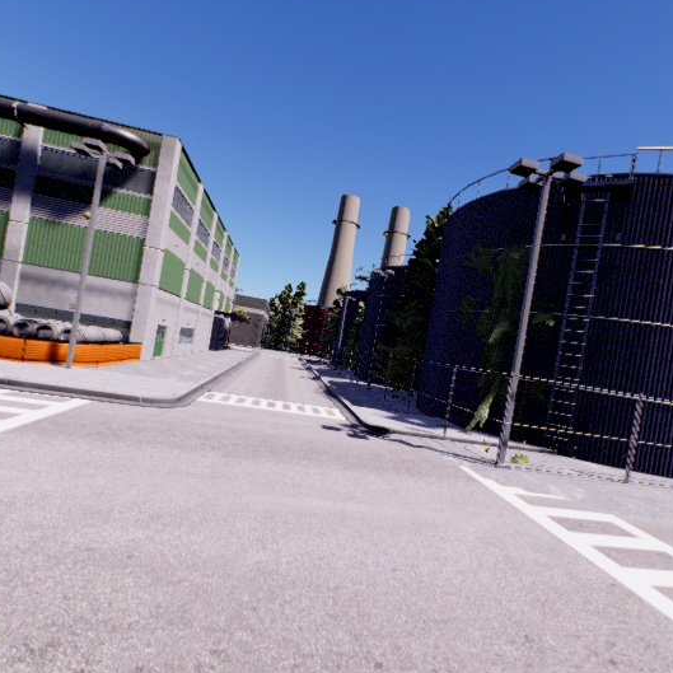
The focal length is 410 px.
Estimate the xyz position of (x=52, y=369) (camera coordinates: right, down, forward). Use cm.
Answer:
(-1203, 145, 1784)

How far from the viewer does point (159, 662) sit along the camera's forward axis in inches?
148

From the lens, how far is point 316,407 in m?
20.4

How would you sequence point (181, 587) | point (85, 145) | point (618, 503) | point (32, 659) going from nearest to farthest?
point (32, 659), point (181, 587), point (618, 503), point (85, 145)

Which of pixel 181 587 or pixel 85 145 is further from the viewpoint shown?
pixel 85 145

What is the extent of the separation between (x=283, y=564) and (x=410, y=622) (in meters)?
1.90

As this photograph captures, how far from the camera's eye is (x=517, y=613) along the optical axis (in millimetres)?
5256

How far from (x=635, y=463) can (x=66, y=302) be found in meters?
32.6

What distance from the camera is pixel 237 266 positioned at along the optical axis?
222 feet

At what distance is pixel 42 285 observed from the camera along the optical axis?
27106 mm

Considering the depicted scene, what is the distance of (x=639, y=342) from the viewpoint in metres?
16.2

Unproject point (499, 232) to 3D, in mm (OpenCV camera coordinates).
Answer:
(8210, -5202, 20288)

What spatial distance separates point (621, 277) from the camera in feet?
54.5

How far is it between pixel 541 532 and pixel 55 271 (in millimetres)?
30463

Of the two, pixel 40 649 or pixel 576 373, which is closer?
pixel 40 649

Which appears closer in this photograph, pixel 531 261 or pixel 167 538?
pixel 167 538

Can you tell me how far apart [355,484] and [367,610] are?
4.70m

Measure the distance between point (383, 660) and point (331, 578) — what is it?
1.50 meters

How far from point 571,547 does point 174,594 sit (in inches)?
286

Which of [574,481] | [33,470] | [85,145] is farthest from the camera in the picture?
[85,145]

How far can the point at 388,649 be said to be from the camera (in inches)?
169

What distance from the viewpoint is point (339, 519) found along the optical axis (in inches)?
293

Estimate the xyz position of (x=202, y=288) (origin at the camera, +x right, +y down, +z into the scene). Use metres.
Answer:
(-13.95, -4.99, 43.67)
